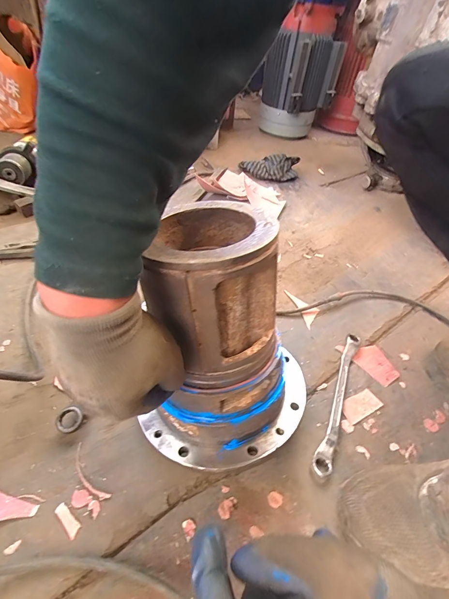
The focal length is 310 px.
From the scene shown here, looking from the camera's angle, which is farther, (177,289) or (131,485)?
(131,485)

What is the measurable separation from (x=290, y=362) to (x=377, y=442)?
0.17m

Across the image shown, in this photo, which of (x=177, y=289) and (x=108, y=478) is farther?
(x=108, y=478)

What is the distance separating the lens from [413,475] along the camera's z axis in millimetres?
365

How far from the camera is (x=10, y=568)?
32.8 centimetres

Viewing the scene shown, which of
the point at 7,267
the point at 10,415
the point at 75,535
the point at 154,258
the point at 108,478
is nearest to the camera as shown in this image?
the point at 154,258

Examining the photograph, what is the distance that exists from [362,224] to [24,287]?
85.6 centimetres

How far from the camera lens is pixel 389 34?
881mm

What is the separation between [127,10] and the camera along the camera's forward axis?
6.32 inches

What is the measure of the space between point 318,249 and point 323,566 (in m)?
0.69

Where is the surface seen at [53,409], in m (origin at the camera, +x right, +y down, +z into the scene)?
(-0.253, 0.162, 0.455)

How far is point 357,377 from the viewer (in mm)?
526

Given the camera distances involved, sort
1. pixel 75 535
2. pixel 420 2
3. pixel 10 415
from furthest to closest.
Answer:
pixel 420 2, pixel 10 415, pixel 75 535

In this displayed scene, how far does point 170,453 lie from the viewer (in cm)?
38.4

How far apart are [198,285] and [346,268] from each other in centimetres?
56.8

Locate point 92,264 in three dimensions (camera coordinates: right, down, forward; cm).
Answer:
(-8.5, -2.2, 19.9)

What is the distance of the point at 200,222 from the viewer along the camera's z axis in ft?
1.20

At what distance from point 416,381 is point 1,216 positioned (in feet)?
3.34

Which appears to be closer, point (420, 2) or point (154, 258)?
point (154, 258)

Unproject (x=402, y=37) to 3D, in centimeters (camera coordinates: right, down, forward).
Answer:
(46.9, -69.1, 81.2)

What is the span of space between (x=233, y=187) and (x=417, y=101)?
22.93 inches

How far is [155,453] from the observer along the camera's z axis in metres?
0.41

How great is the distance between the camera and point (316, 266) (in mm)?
738
